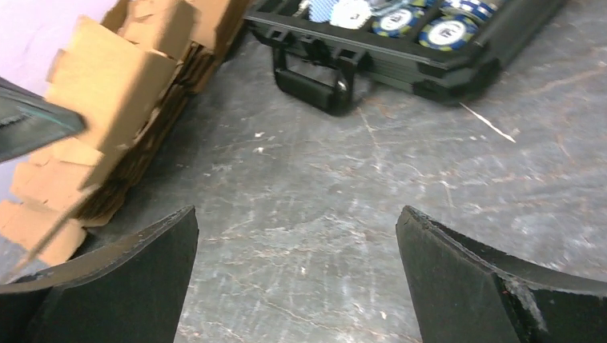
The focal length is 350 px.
> Please tell me the depth of the surface at column 166, row 283 as seen from the camera.
11.2 cm
> farther from camera: the surface at column 473, row 169 or the surface at column 518, row 233?
the surface at column 473, row 169
> Depth of the surface at column 460, row 149 from the viewer?
27.1 cm
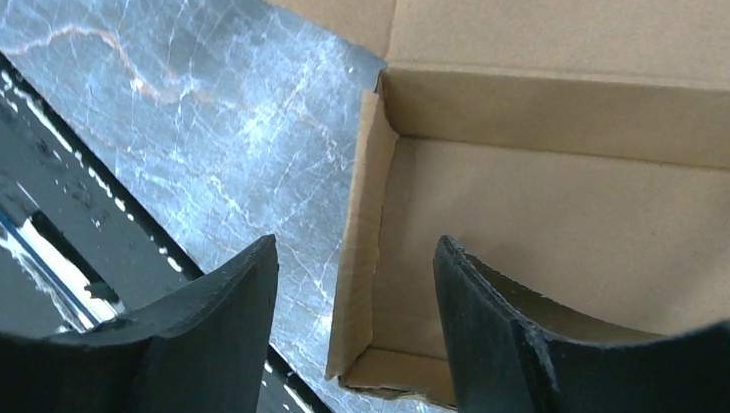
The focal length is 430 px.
> Please tell me the depth of the surface at column 590, row 204 as seen from the camera.
17.7 cm
> farther from camera: the surface at column 634, row 78 or the surface at column 262, row 105?
the surface at column 262, row 105
> Depth of the surface at column 25, row 230 from the viewer?
22.8 cm
